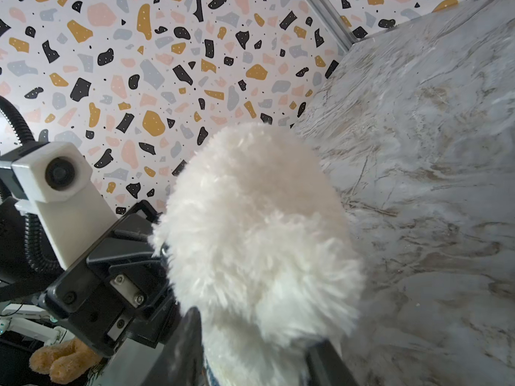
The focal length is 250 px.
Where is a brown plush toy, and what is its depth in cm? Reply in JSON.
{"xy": [63, 360], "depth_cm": 69.2}
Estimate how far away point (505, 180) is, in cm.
24.1
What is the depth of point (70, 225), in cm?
18.7
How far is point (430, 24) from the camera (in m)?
0.485
